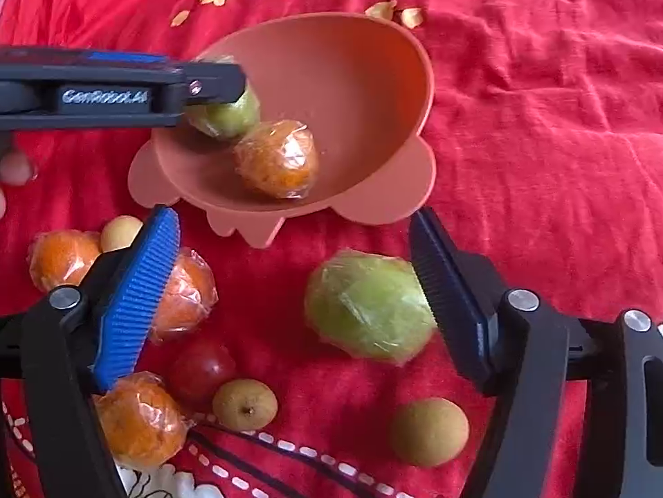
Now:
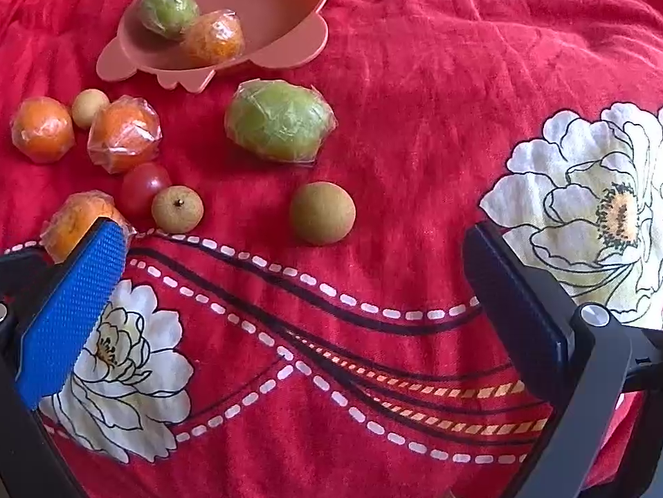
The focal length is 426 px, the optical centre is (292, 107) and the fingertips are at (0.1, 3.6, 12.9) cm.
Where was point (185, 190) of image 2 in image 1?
[255, 389]
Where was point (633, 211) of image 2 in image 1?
out of view
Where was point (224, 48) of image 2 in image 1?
[294, 178]
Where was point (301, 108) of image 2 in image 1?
[409, 309]
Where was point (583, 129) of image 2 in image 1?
out of view
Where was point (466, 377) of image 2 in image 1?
out of view
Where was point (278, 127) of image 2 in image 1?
[379, 336]
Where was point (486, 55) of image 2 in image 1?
[626, 197]
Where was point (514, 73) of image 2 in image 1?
[658, 226]
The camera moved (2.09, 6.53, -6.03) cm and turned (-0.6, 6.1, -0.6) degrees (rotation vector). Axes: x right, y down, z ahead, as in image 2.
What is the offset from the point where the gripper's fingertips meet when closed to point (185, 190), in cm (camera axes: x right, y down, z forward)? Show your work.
Match in image 1: (255, 389)
Lens distortion: too large to triangulate
Depth by eye ≈ 19.0 cm
Right of the camera ≈ -5.0 cm
Down from the camera ≈ 3.8 cm
Offset = (right, down, depth) - fingertips = (-5.0, 3.8, 19.0) - (0.1, 3.6, 12.9) = (-5.1, 0.2, 6.1) cm
Would closing now pinch that exact spot? no
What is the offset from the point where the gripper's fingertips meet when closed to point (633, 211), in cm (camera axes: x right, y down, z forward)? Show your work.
Match in image 1: out of view, so can't triangulate
Depth by eye ≈ 12.9 cm
Right of the camera ≈ 14.0 cm
Down from the camera ≈ 4.3 cm
Offset = (right, down, depth) - fingertips = (14.0, 4.3, 12.9) - (0.1, 3.6, 12.9) = (13.9, 0.7, 0.0) cm
Would closing now pinch that exact spot? no
